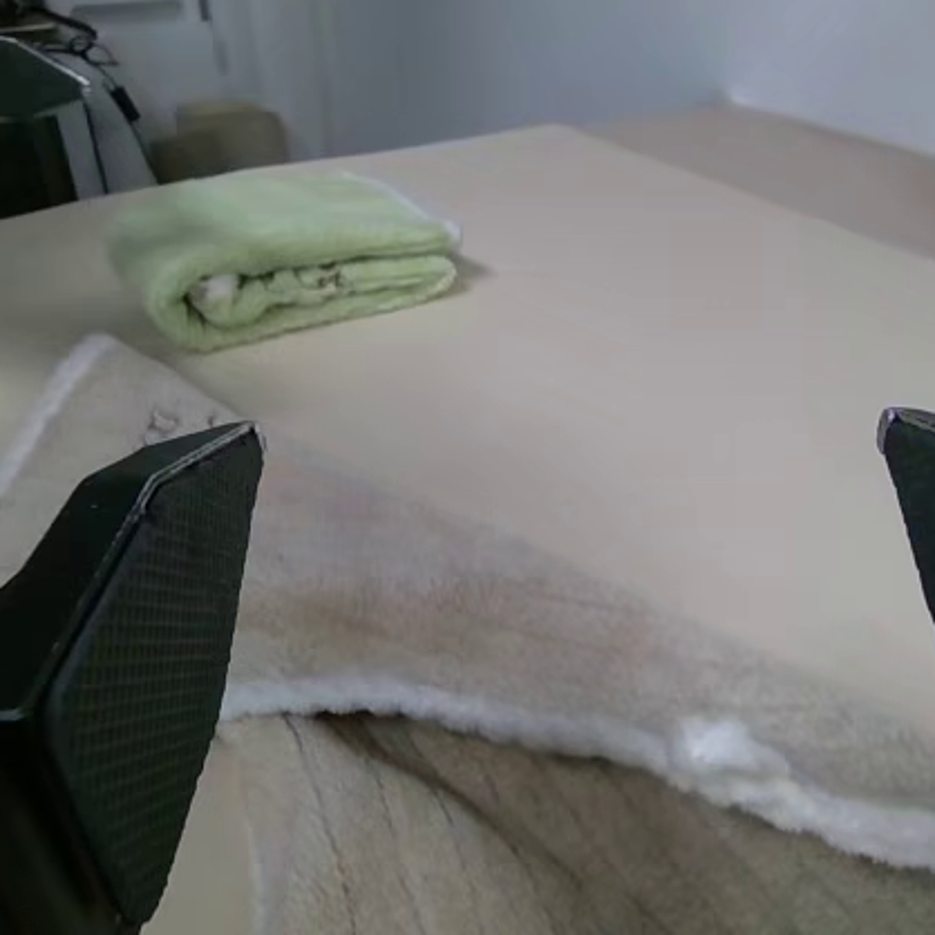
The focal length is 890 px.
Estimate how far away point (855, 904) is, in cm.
17.6
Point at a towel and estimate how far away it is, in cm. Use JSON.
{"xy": [238, 258], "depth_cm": 40.8}
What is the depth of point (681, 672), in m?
0.235
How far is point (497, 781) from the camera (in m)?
0.204
